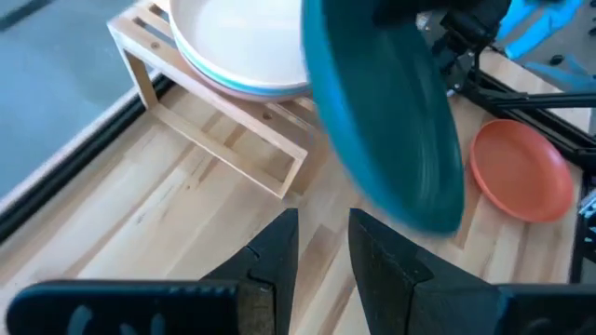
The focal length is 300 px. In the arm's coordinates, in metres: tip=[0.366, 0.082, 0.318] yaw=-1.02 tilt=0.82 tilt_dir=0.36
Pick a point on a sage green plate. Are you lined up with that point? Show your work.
Sage green plate: pixel (373, 73)
Where the gripper would land, going straight down: (262, 289)
Gap right in the image ≈ 0.061 m
Gap up in the image ≈ 0.139 m
Image right, in the arm's axes = (cos(yaw), sin(yaw)) = (cos(-1.02), sin(-1.02)) = (0.523, -0.852)
Image up, in the arm's axes = (-sin(yaw), cos(yaw)) = (0.852, 0.523)
Move = gap right * image right + gap up * image up = 0.061 * (0.523, -0.852) + 0.139 * (0.852, 0.523) = (0.150, 0.021) m
New position = tip + move = (0.366, 0.082) + (0.150, 0.021) = (0.516, 0.103) m
Distance to move = sqrt(0.150^2 + 0.021^2) = 0.151 m
Lined up (within 0.02 m)? 0.151 >= 0.02, so no
